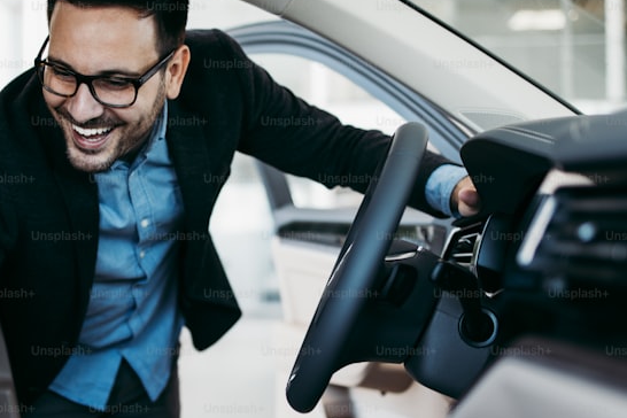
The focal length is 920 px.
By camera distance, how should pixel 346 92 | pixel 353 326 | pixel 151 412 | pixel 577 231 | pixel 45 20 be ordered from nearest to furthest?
1. pixel 577 231
2. pixel 353 326
3. pixel 45 20
4. pixel 151 412
5. pixel 346 92

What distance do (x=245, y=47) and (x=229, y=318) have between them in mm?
876

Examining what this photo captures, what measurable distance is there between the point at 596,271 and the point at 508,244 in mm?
394

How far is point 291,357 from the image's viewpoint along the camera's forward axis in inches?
90.9

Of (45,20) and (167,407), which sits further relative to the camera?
(167,407)

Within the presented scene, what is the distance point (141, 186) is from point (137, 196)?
0.02 m

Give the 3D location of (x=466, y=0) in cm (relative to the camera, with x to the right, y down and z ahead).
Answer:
(31, -42, 192)

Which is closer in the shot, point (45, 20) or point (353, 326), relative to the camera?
point (353, 326)

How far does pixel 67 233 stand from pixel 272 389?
2.87 meters

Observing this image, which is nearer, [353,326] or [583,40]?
[353,326]

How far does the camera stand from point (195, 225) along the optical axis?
1.64 meters

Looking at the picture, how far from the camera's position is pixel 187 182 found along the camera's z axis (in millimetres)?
1599

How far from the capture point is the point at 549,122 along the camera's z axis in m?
1.03

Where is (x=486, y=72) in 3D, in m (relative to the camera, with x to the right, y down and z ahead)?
(0.27, -0.22, 1.52)

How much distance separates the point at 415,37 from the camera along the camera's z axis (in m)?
1.56

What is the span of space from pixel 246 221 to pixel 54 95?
15.9 feet

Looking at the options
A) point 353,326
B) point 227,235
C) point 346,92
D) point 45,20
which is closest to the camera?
point 353,326

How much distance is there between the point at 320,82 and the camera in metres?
2.62

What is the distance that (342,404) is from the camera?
224 cm

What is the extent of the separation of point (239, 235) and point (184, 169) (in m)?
4.68

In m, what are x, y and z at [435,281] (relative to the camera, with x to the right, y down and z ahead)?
(0.15, 0.09, 1.13)

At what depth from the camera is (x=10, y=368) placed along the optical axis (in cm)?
163

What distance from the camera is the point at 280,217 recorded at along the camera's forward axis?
2615mm
